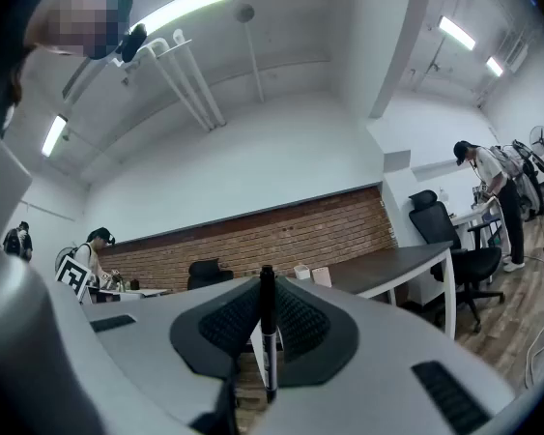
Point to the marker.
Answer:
(268,333)

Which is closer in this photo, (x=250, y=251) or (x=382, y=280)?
(x=382, y=280)

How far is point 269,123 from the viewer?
1725 millimetres

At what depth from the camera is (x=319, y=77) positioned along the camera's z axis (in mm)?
1614

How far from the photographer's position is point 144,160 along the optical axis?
1.98 meters

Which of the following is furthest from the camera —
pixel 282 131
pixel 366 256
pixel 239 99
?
pixel 239 99

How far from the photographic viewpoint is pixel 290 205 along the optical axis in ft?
5.12

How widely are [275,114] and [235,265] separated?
2010 millimetres

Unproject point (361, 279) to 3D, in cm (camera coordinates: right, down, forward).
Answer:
(45.5, 32.4, 65.1)

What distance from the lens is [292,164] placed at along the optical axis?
59.87 inches

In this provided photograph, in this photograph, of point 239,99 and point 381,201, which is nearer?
point 381,201

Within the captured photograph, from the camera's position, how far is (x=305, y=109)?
67.24 inches

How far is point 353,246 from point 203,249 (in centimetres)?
161.8

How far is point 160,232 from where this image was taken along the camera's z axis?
5.151 ft

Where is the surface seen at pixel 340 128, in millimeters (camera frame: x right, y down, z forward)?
(879, -1126, 1556)

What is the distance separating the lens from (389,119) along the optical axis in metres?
1.25

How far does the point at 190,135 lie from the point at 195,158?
53.6 centimetres

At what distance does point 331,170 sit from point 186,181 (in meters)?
1.78
